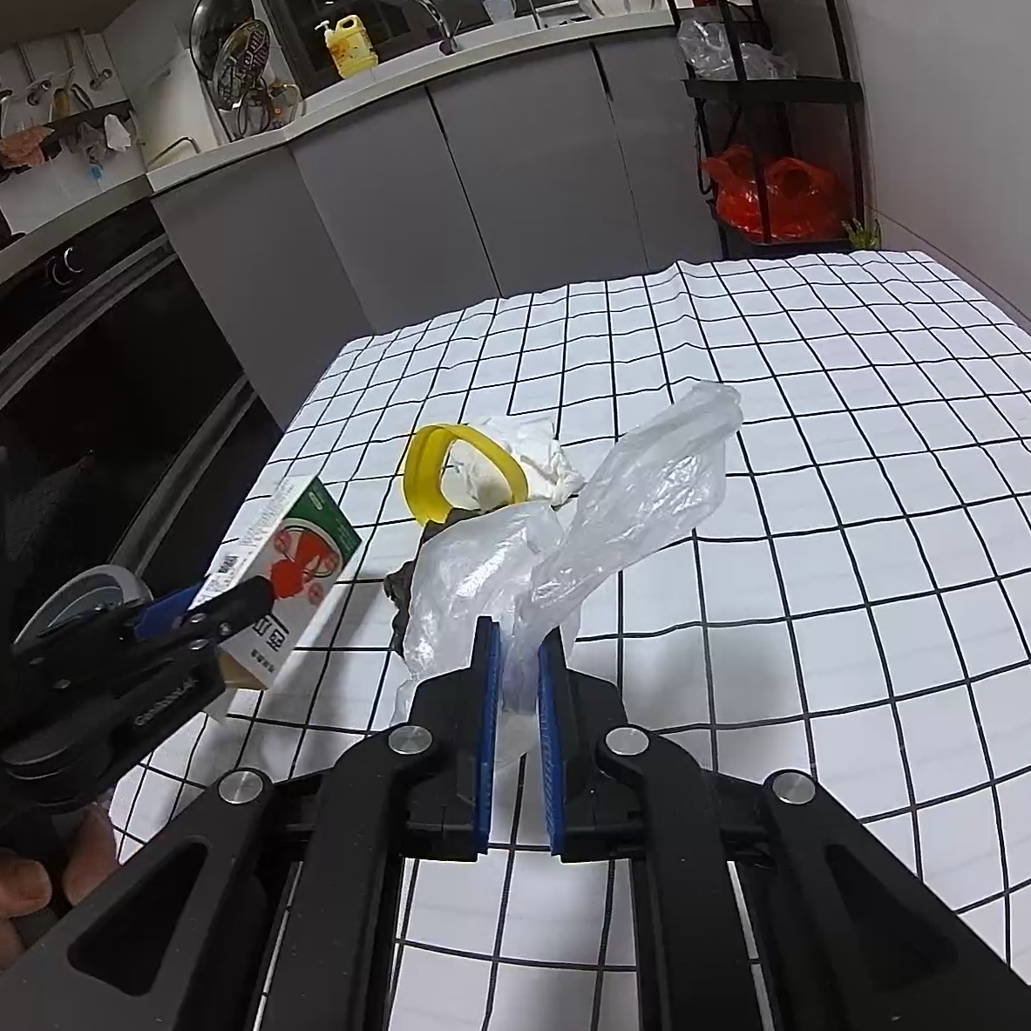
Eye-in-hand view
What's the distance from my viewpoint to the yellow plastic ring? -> 286 millimeters
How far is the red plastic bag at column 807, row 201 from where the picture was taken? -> 657 millimeters
